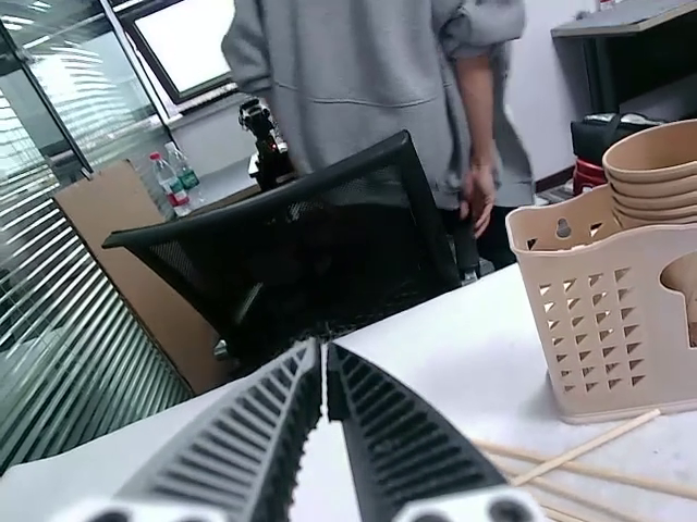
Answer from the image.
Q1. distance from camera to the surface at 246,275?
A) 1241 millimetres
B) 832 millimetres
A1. B

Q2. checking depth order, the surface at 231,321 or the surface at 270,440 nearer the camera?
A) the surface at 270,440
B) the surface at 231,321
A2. A

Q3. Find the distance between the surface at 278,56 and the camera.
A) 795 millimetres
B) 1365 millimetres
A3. A

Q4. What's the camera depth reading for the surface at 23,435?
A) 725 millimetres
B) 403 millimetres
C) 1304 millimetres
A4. A

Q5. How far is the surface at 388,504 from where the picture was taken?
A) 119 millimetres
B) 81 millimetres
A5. B

